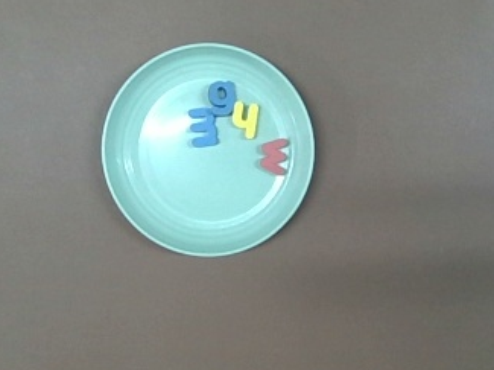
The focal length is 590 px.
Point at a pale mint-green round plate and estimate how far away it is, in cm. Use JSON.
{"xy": [201, 200], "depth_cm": 57.7}
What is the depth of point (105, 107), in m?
0.577
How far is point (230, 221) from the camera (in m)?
0.576
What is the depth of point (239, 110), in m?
0.562
